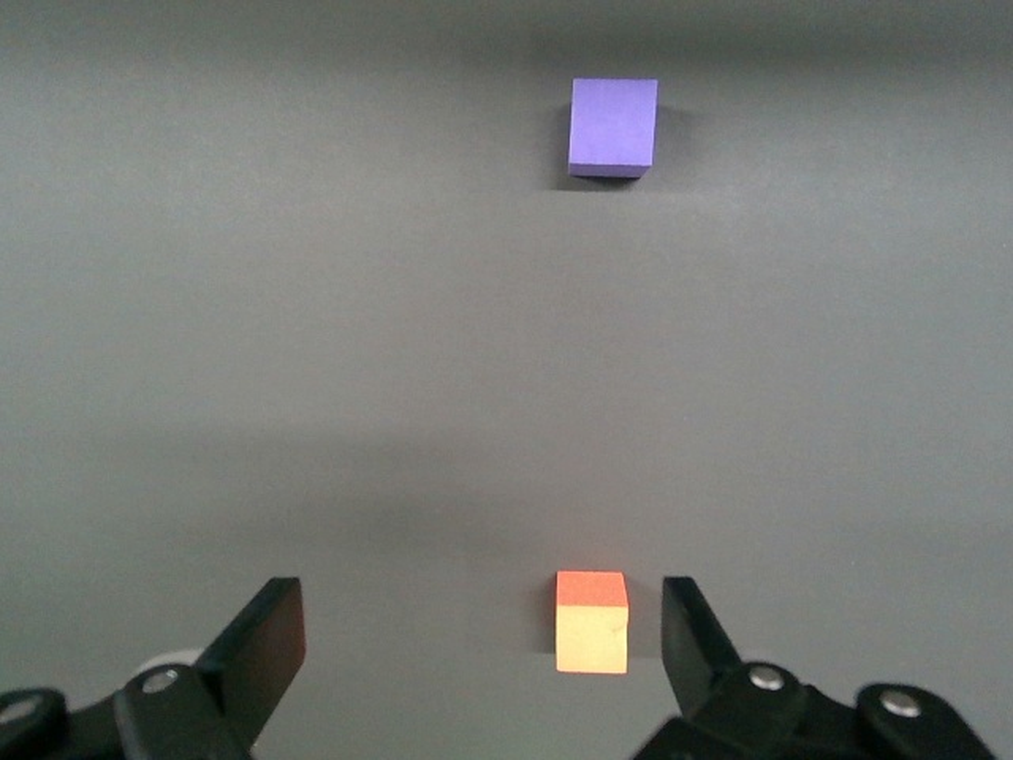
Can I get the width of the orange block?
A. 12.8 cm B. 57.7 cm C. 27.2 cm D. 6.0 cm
D
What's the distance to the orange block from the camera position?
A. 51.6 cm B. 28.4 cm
A
